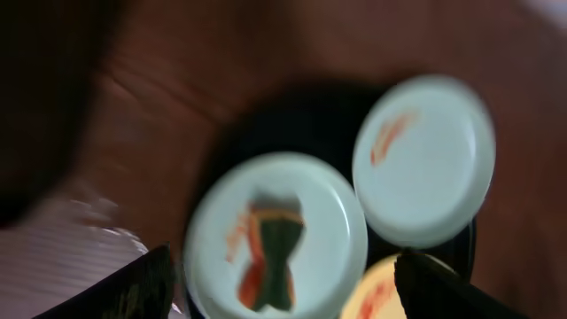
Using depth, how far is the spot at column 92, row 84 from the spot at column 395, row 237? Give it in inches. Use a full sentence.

A straight line from the spot at column 92, row 84 to the spot at column 395, row 237 would be 13.7 inches long.

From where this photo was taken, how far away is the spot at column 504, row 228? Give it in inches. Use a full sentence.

Looking through the camera, the spot at column 504, row 228 is about 16.8 inches away.

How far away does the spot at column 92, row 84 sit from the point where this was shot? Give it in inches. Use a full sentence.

The distance from the camera to the spot at column 92, row 84 comes out to 9.7 inches.

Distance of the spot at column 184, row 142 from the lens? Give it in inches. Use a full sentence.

The distance from the camera to the spot at column 184, row 142 comes out to 10.7 inches.

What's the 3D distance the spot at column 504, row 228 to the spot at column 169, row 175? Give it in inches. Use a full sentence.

A string stretched from the spot at column 504, row 228 to the spot at column 169, row 175 would measure 18.6 inches.

